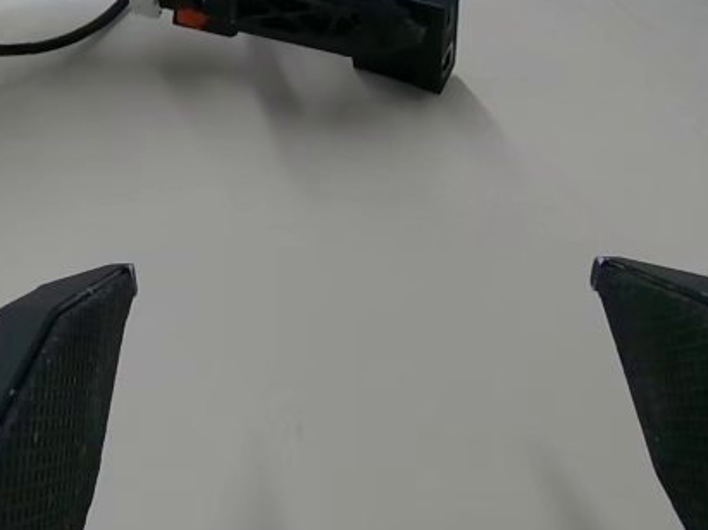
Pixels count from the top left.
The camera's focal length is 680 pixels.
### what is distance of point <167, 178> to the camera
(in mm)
250 mm

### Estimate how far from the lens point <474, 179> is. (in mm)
263 mm

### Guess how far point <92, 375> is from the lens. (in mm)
83 mm

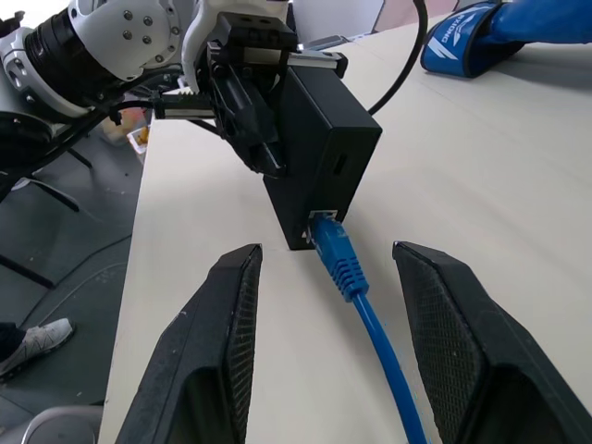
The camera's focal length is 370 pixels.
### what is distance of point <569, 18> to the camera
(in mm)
375 mm

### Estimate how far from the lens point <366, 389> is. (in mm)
201 mm

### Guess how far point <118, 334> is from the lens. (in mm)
266 mm

